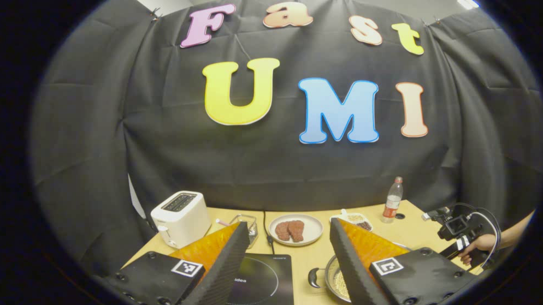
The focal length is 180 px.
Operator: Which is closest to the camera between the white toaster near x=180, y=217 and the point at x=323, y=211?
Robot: the white toaster near x=180, y=217
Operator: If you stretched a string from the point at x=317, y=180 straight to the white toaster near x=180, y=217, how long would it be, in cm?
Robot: 59.0 cm
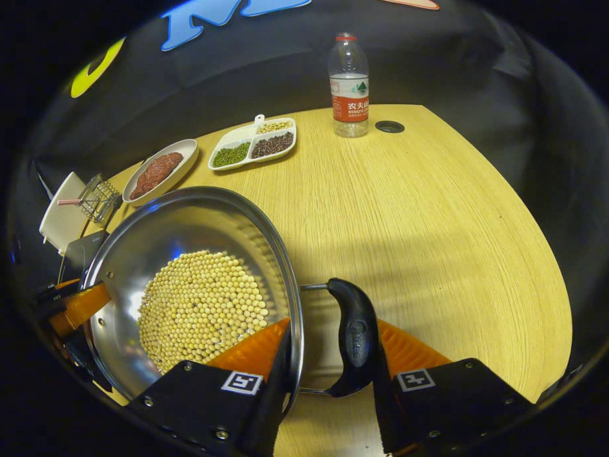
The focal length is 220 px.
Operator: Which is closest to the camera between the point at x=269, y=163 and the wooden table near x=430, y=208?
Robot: the wooden table near x=430, y=208
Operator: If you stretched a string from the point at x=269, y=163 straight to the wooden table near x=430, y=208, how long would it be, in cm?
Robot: 23.7 cm
